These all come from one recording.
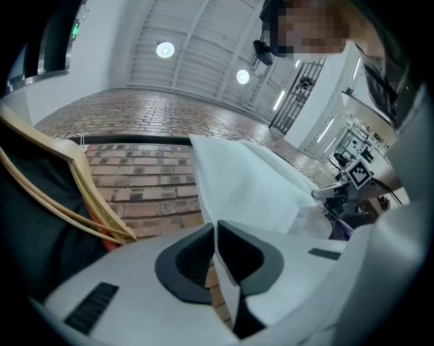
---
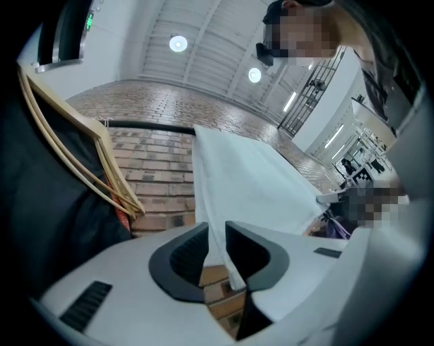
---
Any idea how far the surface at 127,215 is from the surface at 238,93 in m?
5.26
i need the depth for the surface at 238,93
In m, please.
3.88
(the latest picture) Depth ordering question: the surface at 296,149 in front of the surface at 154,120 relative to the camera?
No.
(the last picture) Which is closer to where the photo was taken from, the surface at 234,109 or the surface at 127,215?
surface at 127,215
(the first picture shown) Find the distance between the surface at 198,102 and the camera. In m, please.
2.27
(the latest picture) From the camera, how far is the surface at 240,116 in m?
1.96
